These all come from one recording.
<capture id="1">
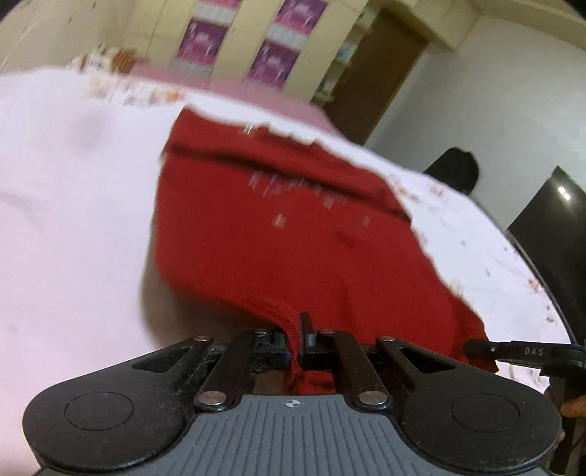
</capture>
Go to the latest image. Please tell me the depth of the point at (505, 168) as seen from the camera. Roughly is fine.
~6 ft
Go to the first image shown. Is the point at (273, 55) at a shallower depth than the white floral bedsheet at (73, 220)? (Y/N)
N
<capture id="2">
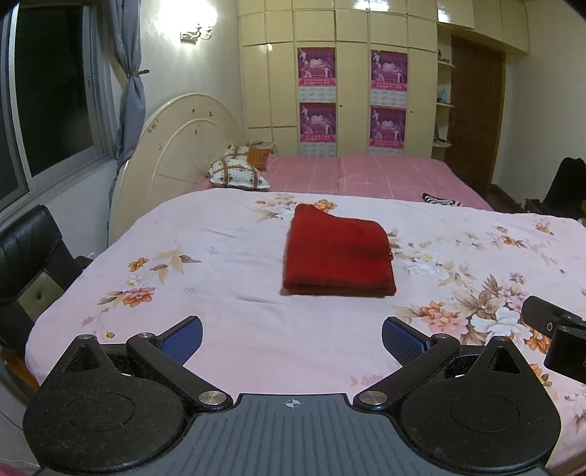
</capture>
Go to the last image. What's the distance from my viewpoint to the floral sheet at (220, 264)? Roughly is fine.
~2 ft
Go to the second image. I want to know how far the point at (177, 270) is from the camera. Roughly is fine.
~2 ft
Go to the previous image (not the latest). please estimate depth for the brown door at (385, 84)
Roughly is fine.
~9 ft
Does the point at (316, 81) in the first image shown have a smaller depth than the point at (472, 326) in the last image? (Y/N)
N
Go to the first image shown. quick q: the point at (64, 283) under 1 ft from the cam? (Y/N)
Y
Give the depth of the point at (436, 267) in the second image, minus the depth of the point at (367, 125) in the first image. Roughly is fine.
-9 ft
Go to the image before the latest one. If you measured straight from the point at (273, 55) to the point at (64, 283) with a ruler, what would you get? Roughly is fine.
~9 ft
